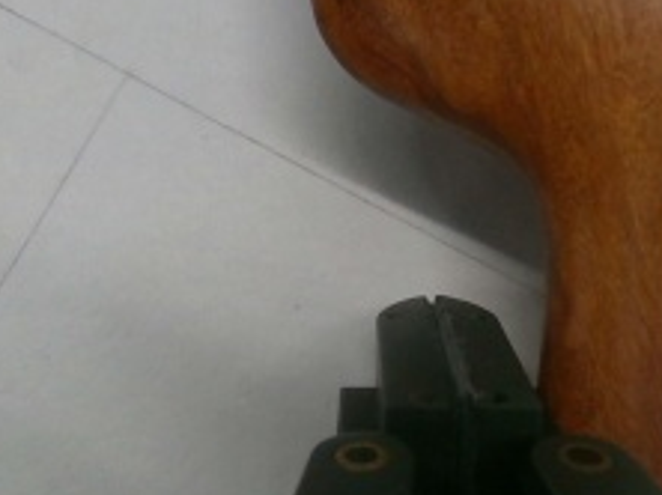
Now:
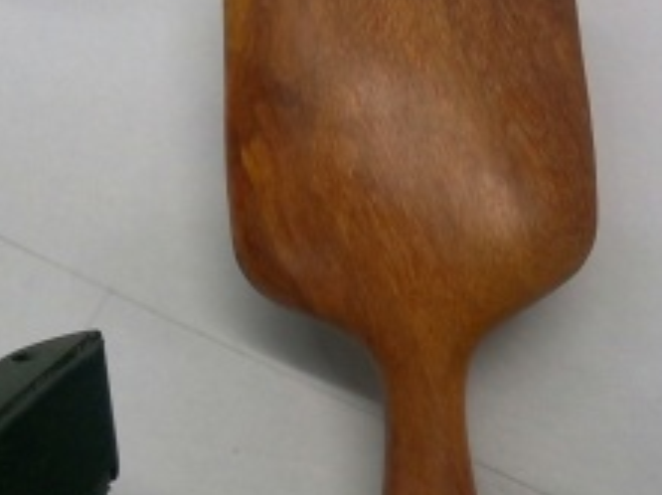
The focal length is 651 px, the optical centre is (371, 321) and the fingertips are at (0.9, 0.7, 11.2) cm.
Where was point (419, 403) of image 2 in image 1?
[612, 252]
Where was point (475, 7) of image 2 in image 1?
out of view
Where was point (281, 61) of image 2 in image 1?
out of view
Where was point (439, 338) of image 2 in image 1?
[656, 147]
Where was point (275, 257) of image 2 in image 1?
[384, 13]
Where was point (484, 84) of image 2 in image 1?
out of view
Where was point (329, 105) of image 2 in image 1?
out of view
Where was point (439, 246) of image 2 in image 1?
out of view
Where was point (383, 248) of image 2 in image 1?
out of view
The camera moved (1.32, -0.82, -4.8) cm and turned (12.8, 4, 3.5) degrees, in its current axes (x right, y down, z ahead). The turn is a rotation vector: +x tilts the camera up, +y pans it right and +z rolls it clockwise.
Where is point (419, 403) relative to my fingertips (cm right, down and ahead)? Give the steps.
Match in image 1: (612, 252)
Lens distortion: small
With the camera's turn undone = (612, 252) rotated by (-12.8, -4, -3.5) degrees = (561, 385)
Parallax in x = 561 - 419 = 142 px
Pixels from centre = 561 - 371 = 190 px
Depth = (focal length * move right - pixels from centre * move ahead) / parallax = (651 * 1.32 - 190 * (-4.8)) / 142 = (859.32 - (-912)) / 142 = 1771.32 / 142 = 12.5 cm
Right of the camera = (x - centre x) * depth / focal length = (419 - 371) * 12.5 / 651 = 0.9 cm
Down from the camera = (y - centre y) * depth / focal length = (403 - 321) * 12.5 / 651 = 1.6 cm
From the fingertips = (right, down, depth) - fingertips = (0.9, 1.6, 12.5) - (0.9, 0.7, 11.2) = (0.0, 0.9, 1.3) cm
Would closing now pinch that exact spot? maybe
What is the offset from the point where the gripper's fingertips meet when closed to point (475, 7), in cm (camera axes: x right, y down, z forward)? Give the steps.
Match in image 1: out of view, so can't triangulate
Depth by eye: about 14.2 cm
Right of the camera = (x - centre x) * depth / focal length = (475 - 371) * 14.2 / 651 = 2.3 cm
Down from the camera = (y - centre y) * depth / focal length = (7 - 321) * 14.2 / 651 = -6.8 cm
From the fingertips = (right, down, depth) - fingertips = (2.3, -6.8, 14.2) - (0.9, 0.7, 11.2) = (1.4, -7.5, 3.0) cm
Would closing now pinch that exact spot? no
